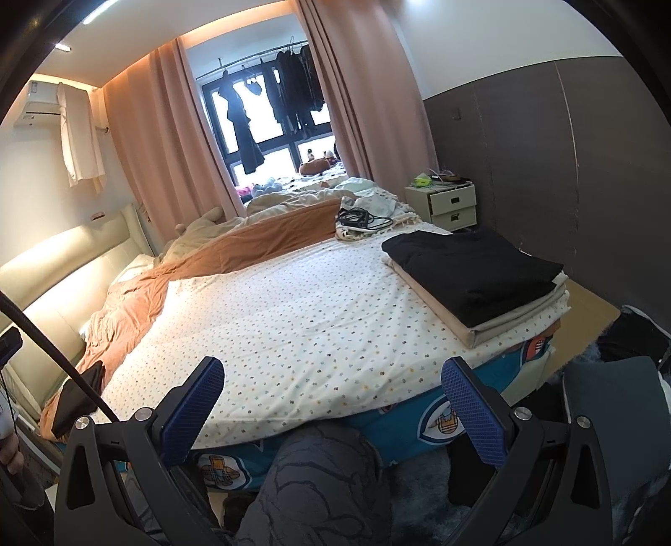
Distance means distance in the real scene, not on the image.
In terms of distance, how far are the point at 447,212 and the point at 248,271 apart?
1.41 m

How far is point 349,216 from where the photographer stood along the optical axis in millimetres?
1081

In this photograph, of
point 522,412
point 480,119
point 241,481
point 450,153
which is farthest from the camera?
point 450,153

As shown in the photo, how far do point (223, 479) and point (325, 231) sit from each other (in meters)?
1.08

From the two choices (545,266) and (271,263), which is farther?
(271,263)

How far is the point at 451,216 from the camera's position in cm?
171.8

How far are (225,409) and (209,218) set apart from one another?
1.77m

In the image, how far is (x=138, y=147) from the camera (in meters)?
1.42

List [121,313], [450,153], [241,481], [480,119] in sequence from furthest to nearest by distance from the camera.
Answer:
[450,153], [480,119], [121,313], [241,481]

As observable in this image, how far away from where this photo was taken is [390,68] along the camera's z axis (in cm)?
158.4

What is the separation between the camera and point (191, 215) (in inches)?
69.86

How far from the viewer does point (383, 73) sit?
62.61 inches

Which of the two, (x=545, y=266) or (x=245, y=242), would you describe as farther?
(x=245, y=242)

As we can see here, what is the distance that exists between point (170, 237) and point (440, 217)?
2058 mm

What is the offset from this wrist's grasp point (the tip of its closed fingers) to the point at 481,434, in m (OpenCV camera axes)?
(0.054, 0.019, -0.057)

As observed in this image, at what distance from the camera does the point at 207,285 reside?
3.400 ft

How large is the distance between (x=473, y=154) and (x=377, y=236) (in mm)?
1193

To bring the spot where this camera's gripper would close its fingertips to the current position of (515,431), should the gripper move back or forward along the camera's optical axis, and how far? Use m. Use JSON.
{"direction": "back", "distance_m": 0.070}

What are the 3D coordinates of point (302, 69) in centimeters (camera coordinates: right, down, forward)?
(-27.4, -205.7, 185.2)

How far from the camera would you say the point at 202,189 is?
1702 mm

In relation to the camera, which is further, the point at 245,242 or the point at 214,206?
the point at 214,206

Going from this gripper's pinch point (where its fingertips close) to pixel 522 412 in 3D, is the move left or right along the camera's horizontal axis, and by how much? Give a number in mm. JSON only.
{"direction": "right", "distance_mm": 66}

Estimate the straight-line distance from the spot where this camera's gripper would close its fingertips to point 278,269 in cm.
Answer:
84.8

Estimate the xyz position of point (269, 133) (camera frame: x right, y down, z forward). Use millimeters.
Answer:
(-661, -1614, 2402)

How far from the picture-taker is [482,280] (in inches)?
16.57

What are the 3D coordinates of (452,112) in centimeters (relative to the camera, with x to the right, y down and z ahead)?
(88.7, -124.4, 143.7)

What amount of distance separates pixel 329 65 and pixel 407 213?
1449mm
